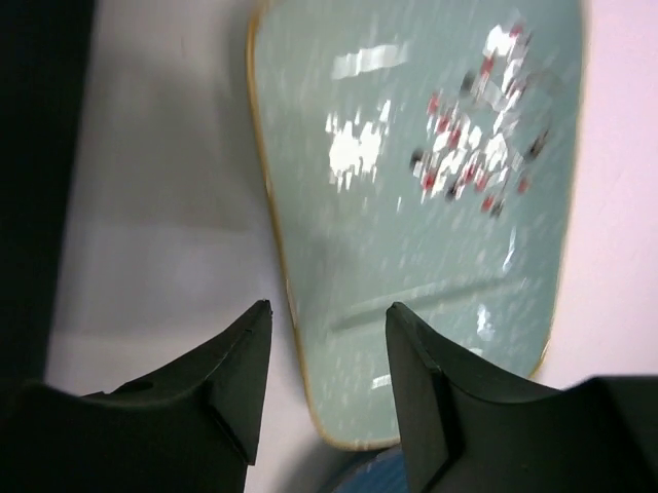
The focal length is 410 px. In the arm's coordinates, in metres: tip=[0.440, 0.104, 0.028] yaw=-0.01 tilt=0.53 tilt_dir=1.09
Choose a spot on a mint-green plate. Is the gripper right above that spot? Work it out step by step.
Mint-green plate: at (345, 72)
Going straight down, the gripper lands at: (306, 266)
Gap right in the image ≈ 0.017 m
Gap up in the image ≈ 0.081 m
Image right, in the arm's axes = (cos(yaw), sin(yaw)) = (cos(-0.01), sin(-0.01)) = (1.000, -0.010)
Image up, in the arm's axes = (-sin(yaw), cos(yaw)) = (0.010, 1.000)
Move = gap right × image right + gap up × image up = 0.017 × (1.000, -0.010) + 0.081 × (0.010, 1.000) = (0.018, 0.081) m
Target = tip + move = (0.440, 0.104) + (0.018, 0.081) = (0.458, 0.185) m
Length of the move = √(0.018² + 0.081²) = 0.083 m
Lined up (within 0.02 m)? 0.083 ≥ 0.02, so no
